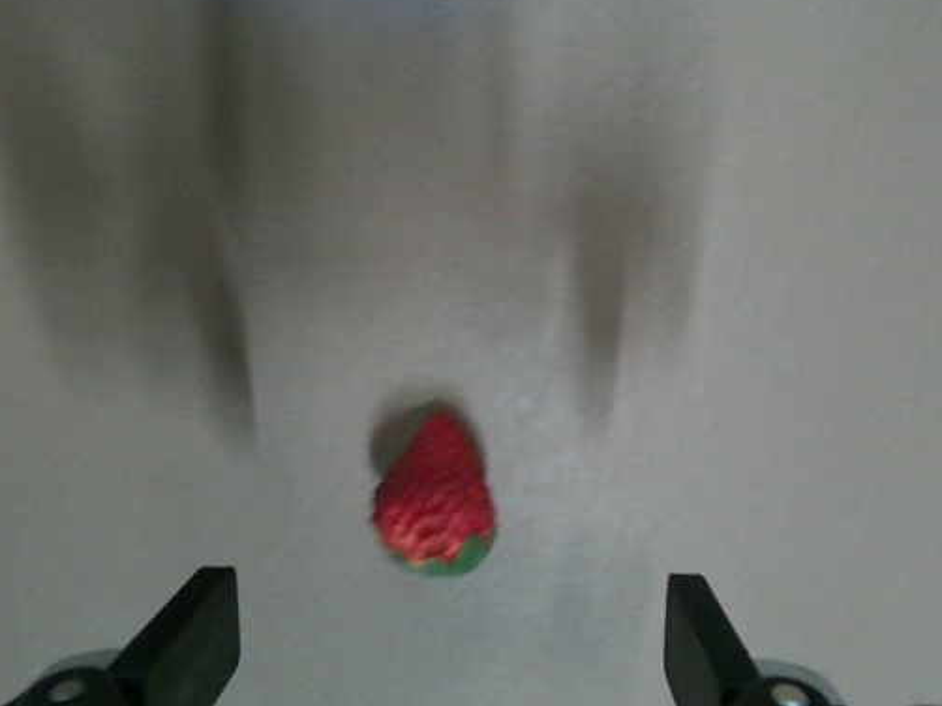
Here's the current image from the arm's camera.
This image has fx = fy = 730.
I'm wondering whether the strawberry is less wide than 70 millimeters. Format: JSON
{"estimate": true}
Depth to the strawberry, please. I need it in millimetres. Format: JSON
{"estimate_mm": 170}
